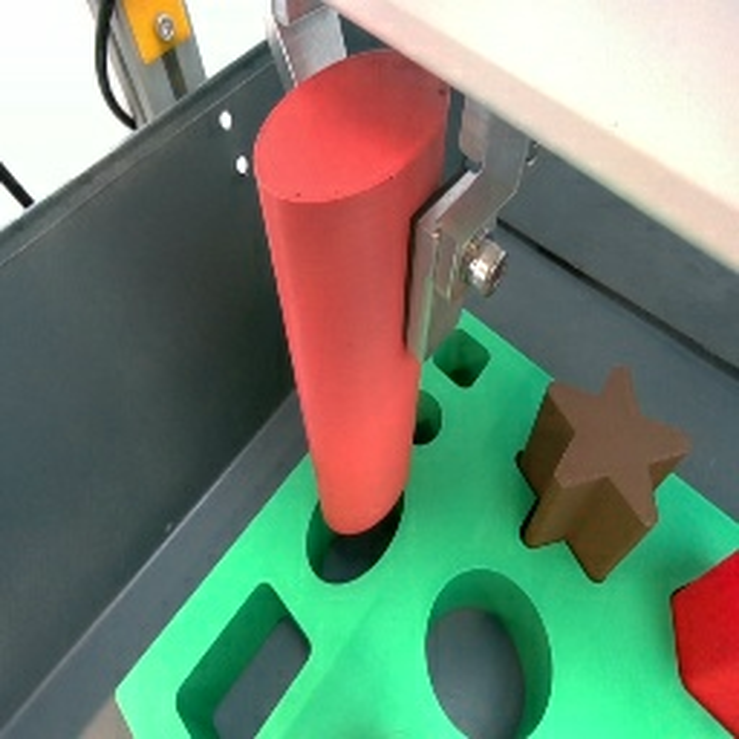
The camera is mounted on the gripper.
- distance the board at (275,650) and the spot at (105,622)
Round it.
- 10 cm
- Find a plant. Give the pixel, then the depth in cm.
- This image doesn't seem to have a plant in it.
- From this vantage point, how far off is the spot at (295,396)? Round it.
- 31 cm
